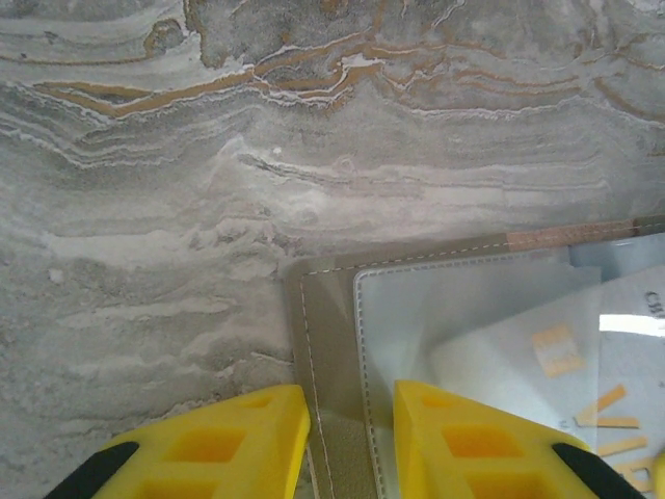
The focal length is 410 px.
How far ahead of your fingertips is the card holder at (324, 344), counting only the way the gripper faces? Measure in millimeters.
8 mm
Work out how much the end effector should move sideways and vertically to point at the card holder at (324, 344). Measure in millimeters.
4 mm to the left; 11 mm up
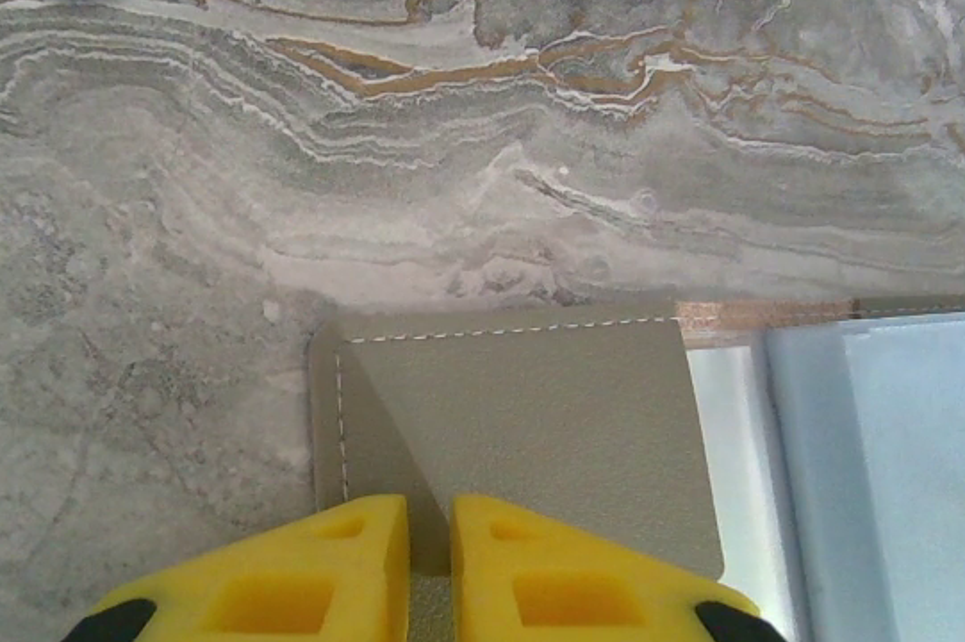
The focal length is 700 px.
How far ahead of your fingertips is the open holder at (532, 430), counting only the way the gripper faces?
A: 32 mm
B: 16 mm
B
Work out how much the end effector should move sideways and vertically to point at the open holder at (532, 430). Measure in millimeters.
16 mm to the right; 5 mm up
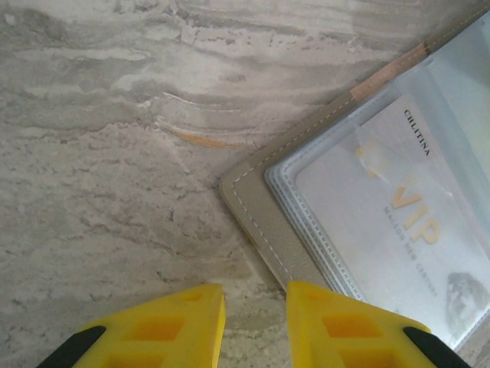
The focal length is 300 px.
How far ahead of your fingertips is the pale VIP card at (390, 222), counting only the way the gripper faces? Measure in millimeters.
19 mm
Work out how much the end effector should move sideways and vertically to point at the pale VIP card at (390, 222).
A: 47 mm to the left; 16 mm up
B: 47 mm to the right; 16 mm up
B
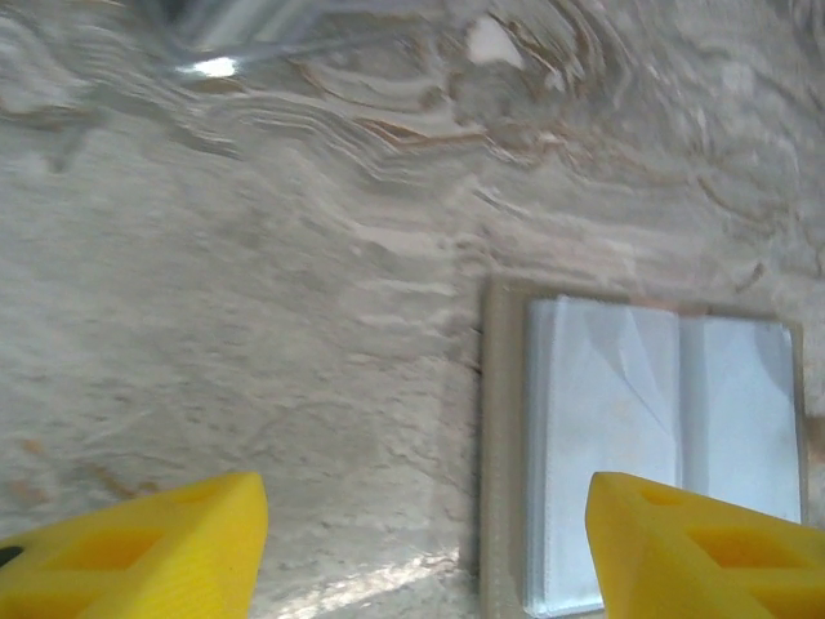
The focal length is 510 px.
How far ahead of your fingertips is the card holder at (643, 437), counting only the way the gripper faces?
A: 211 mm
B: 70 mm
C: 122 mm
B
